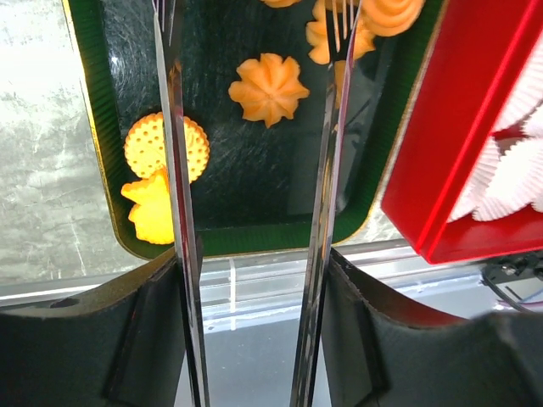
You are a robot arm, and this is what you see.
To centre the red tray at (487, 38) in the next shot, should the wrist yaw left or right?
A: left
B: right
B
In a horizontally flipped, selfie-style version of this photo, is the red tray at (487, 38) on the right or left?
A: right
B: left
B
